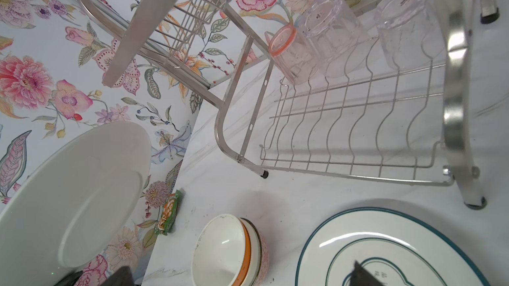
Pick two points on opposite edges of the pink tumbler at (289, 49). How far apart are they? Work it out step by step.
Physical span: about 10.2 cm
Edges: (276, 31), (310, 78)
Span in pixels = sqrt((310 - 276)^2 + (78 - 31)^2) = 58 px
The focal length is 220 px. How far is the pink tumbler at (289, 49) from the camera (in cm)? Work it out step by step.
Depth = focal length * physical span / span in pixels = 220 * 10.2 / 58 = 38.7 cm
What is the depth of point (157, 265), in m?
0.67
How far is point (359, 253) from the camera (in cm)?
28.7
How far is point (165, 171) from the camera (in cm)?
83.2
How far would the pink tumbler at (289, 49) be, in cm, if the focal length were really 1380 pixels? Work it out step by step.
Depth = focal length * physical span / span in pixels = 1380 * 10.2 / 58 = 242.7 cm
